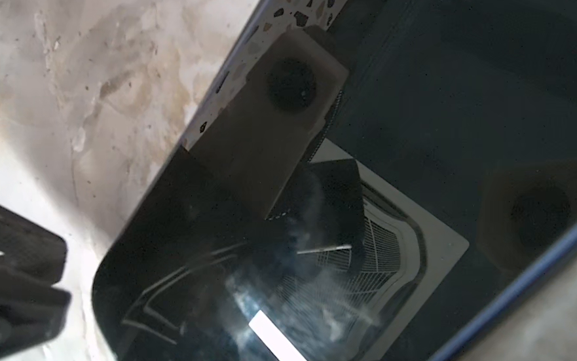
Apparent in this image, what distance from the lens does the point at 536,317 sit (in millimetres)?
84

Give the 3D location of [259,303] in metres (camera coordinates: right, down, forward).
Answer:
(-0.007, 0.024, 0.092)

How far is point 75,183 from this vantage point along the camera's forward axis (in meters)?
0.15

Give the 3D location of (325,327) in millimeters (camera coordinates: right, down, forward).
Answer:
(7, 27, 85)

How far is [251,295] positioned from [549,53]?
0.07 metres

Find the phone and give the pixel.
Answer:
(509,145)

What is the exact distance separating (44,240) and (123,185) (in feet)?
0.10

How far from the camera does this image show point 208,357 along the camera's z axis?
97 millimetres

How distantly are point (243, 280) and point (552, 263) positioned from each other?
0.06m

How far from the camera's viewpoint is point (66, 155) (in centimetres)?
15.2

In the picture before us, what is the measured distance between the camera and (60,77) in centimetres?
15.4

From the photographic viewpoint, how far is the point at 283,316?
0.09 meters

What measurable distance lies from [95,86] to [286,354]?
0.11 metres

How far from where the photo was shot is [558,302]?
0.08 metres

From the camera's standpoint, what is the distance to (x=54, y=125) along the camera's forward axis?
156 millimetres
